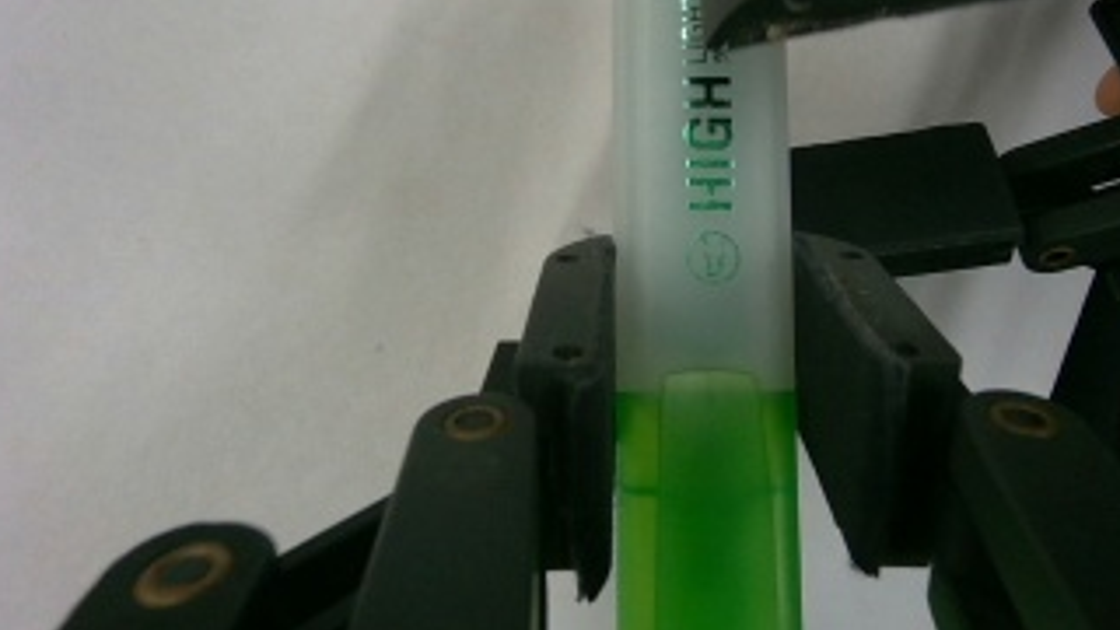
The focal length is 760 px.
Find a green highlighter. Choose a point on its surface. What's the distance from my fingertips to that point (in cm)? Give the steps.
Where the fingertips would meet: pixel (704, 296), depth ≈ 11.4 cm
Green highlighter: pixel (705, 330), depth ≈ 8.5 cm
Ahead = object depth − fingertip depth = 8.5 − 11.4 = -2.9 cm
Right of the fingertips ≈ -0.2 cm
Down from the fingertips ≈ 0.2 cm
Total distance = √(ahead² + right² + down²) = √((-2.9)² + (-0.2)² + 0.2²) = 2.9 cm
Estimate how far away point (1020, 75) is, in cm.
19.4
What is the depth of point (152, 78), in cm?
14.9
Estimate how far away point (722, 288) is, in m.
0.086
